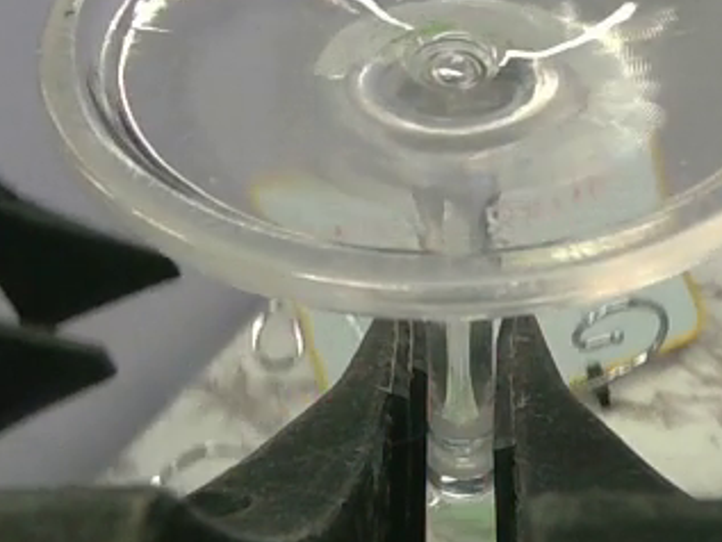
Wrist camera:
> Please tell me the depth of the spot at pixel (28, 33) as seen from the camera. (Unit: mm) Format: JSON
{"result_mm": 910}
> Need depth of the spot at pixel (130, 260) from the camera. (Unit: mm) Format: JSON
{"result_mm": 422}
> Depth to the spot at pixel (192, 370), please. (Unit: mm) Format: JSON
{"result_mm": 1112}
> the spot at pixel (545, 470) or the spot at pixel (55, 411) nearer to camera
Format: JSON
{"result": "spot at pixel (545, 470)"}
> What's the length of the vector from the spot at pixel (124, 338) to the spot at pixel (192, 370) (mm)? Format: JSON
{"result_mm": 102}
